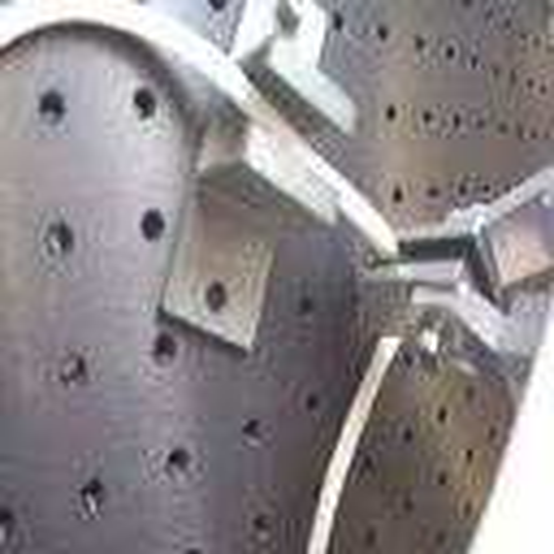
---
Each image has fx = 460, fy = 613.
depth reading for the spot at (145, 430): 0.112 m
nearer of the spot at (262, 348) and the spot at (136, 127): the spot at (136, 127)
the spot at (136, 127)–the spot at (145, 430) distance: 0.059 m
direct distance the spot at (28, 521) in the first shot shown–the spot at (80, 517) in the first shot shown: 0.013 m
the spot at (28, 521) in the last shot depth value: 0.094 m
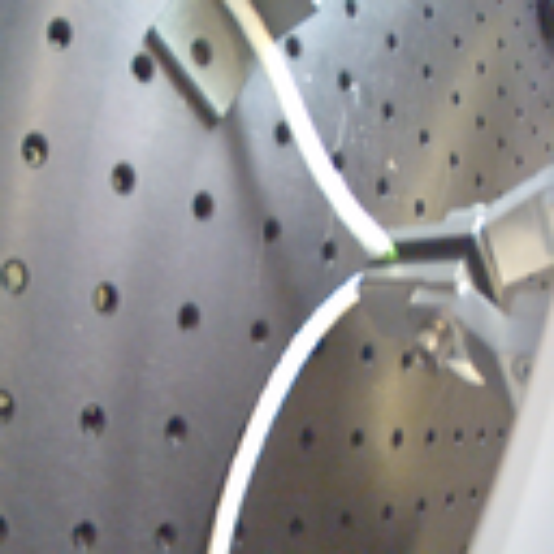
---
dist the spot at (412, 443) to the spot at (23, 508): 0.152 m
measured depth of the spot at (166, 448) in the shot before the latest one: 0.116 m
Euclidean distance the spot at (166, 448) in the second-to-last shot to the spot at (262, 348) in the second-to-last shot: 0.036 m
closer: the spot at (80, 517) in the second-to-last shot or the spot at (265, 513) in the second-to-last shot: the spot at (80, 517) in the second-to-last shot
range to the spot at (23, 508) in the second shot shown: 0.097 m
